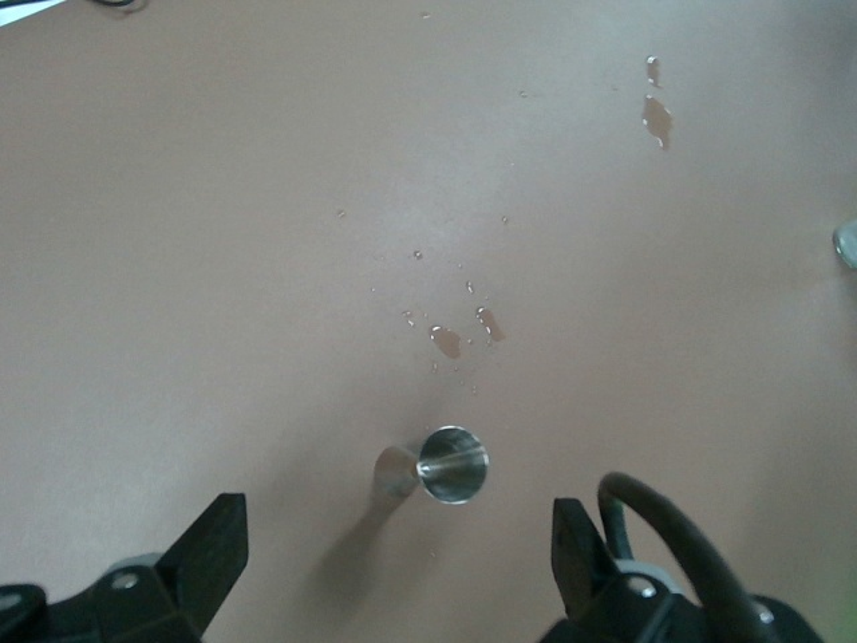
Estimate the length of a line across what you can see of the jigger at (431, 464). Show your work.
True size: about 3.9 cm
Endpoints: (428, 493), (435, 430)
Size in pixels = sqrt((435 - 428)^2 + (493 - 430)^2) = 63 px
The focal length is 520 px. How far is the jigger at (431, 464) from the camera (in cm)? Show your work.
Depth = focal length * true size / size in pixels = 520 * 3.9 / 63 = 32.2 cm
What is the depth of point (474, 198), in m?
0.541
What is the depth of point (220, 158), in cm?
45.3
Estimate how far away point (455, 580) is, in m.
0.423
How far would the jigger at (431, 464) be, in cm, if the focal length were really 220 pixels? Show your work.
Depth = focal length * true size / size in pixels = 220 * 3.9 / 63 = 13.6 cm
